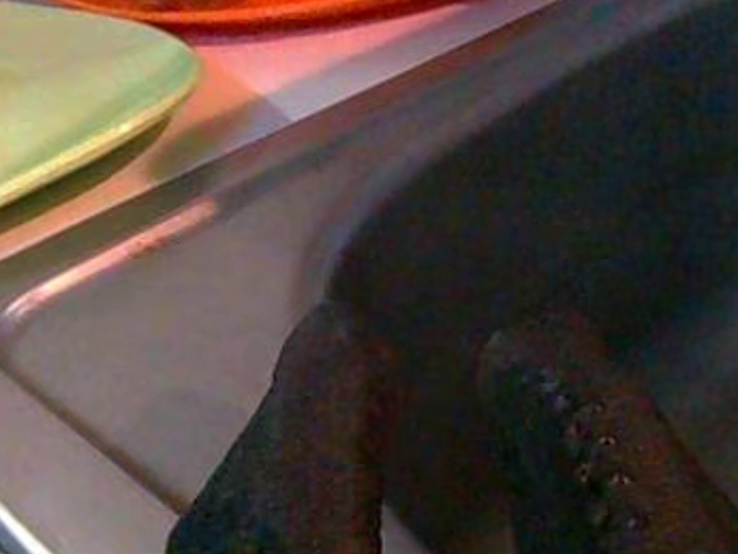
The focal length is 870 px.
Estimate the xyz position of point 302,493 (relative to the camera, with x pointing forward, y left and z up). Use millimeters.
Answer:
(67, 5, -17)

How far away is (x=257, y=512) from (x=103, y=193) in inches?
6.64

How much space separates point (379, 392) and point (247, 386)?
0.067m

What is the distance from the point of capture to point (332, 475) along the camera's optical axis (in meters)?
0.069

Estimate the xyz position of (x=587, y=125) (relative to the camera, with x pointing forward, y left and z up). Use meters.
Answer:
(0.288, -0.074, 0.052)

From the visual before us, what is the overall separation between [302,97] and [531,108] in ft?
0.239

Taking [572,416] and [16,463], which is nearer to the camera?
[572,416]

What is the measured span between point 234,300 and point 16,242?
0.065 m

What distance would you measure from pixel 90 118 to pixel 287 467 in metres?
0.195

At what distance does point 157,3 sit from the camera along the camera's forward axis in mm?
364

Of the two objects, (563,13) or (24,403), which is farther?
(563,13)

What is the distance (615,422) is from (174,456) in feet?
0.267

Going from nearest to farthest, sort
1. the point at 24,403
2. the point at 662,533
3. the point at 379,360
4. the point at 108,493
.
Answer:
the point at 662,533 < the point at 379,360 < the point at 108,493 < the point at 24,403

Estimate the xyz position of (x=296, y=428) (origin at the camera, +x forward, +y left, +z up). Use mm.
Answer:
(74, 6, -13)

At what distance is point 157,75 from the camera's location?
25.3 centimetres

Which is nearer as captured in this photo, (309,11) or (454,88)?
(454,88)

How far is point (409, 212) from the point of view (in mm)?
224

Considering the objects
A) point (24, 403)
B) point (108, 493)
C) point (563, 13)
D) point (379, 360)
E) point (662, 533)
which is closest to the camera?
point (662, 533)

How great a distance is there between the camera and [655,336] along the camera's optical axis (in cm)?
35.8

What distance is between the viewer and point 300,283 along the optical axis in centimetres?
17.7

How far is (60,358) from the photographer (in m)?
0.160

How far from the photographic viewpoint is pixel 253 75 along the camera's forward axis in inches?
11.65

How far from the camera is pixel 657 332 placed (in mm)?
359
